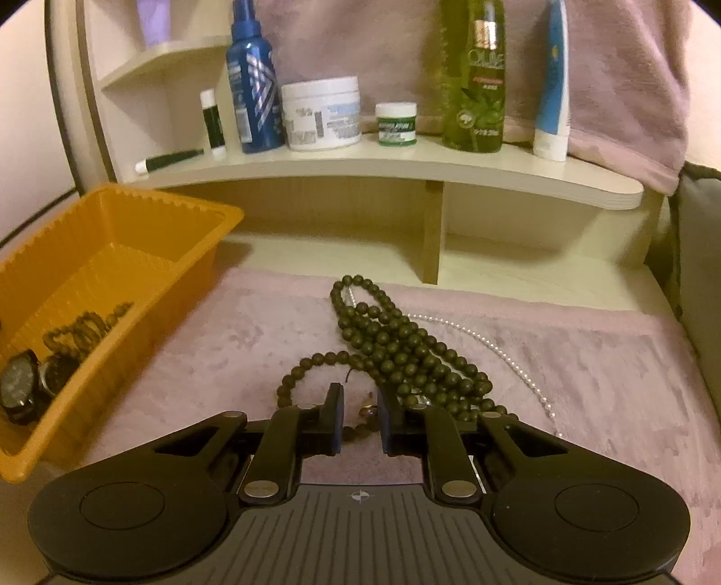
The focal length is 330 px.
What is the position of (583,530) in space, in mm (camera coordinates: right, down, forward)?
(38, 37, 38)

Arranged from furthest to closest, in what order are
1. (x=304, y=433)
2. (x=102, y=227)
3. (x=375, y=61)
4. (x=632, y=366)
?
(x=102, y=227) → (x=375, y=61) → (x=632, y=366) → (x=304, y=433)

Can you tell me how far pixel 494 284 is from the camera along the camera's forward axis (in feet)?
0.847

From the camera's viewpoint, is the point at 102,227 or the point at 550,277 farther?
the point at 102,227

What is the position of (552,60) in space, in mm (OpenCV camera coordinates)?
(141, -181, 163)

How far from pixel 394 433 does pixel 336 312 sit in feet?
0.521

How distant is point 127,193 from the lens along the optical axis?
10.81 inches

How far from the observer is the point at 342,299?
24.7cm

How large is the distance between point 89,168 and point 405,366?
1.778ft

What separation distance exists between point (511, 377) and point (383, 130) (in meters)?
0.197

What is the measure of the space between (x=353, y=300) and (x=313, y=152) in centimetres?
11.9

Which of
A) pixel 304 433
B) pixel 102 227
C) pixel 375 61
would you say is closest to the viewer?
pixel 304 433

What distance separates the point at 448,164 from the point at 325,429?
0.594ft

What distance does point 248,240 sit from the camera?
0.350 m

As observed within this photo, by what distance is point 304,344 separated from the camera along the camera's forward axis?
8.59 inches

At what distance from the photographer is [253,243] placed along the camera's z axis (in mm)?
341

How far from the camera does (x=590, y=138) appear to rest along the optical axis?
20.1 cm

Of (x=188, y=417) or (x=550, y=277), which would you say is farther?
(x=550, y=277)

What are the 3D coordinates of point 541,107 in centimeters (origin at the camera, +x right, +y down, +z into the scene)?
(13.8, -15.3, 19.3)

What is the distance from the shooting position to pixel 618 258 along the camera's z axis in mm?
269

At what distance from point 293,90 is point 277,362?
7.90 inches

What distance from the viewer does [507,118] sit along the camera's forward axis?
8.84 inches

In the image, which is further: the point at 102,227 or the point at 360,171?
the point at 102,227
